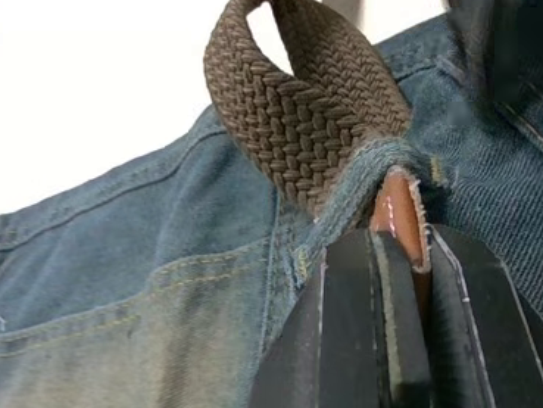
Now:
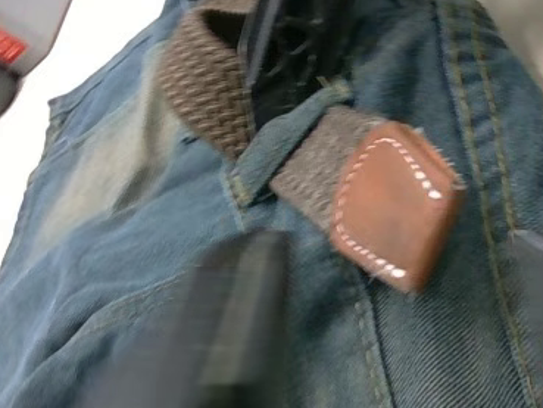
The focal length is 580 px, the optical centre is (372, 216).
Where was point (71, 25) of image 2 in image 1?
out of view
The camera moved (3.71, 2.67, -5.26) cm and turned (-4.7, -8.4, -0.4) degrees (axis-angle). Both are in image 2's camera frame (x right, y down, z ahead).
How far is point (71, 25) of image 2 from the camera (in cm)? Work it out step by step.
Same point in image 1: out of view, so can't triangulate
Depth ≈ 61.5 cm
